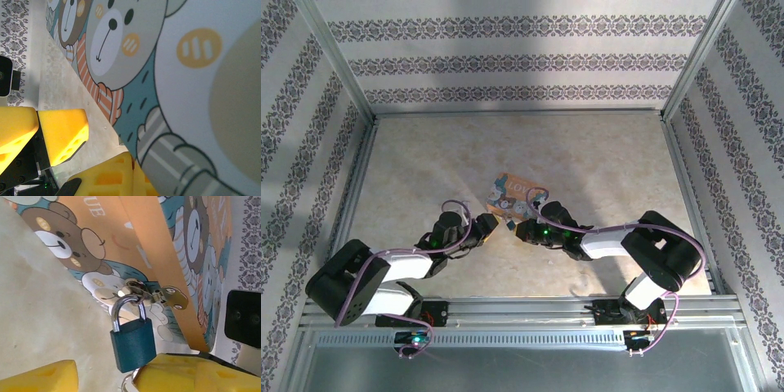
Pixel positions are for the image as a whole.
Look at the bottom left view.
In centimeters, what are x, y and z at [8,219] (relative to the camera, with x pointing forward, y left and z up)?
(11.1, 5.5, 3.4)

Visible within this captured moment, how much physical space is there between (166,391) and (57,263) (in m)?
0.10

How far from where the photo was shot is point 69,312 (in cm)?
15.2

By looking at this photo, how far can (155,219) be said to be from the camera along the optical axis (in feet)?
0.28

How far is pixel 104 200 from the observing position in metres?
0.09

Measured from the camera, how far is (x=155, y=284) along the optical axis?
0.416 feet

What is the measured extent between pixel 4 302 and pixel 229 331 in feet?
0.56

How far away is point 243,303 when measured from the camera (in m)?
0.19

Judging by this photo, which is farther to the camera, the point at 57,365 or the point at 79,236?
the point at 79,236

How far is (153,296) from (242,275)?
2.198 feet

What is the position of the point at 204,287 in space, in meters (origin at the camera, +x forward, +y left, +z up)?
(0.145, -0.043, 0.004)

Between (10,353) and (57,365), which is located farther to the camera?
(10,353)

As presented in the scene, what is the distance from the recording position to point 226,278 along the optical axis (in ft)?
2.42

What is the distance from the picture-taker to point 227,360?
2.308ft

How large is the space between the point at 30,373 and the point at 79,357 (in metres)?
0.09

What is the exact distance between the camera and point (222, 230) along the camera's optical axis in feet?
0.63

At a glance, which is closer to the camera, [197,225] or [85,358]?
[197,225]
